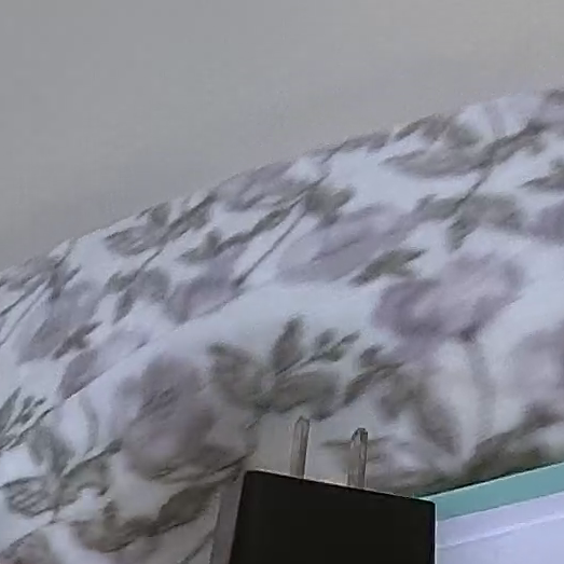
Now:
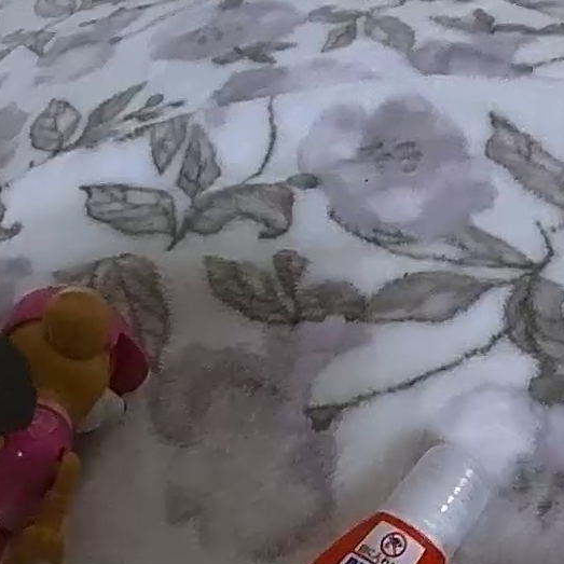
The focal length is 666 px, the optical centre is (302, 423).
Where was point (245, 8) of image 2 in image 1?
[66, 294]
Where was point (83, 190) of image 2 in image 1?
[1, 489]
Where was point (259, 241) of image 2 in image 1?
[96, 500]
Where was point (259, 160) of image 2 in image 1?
[88, 439]
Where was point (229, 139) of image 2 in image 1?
[70, 430]
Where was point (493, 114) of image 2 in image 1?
[213, 346]
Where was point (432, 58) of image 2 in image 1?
[181, 301]
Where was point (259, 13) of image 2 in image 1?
[76, 297]
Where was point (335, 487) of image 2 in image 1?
out of view
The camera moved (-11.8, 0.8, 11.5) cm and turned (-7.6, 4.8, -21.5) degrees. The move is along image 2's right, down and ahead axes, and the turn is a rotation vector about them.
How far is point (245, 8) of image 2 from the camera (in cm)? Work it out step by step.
Same point in image 1: (66, 294)
Lens distortion: too large to triangulate
Depth ≈ 29.9 cm
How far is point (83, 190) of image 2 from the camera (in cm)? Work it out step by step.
Same point in image 1: (1, 489)
Lens distortion: too large to triangulate
Depth ≈ 23.6 cm
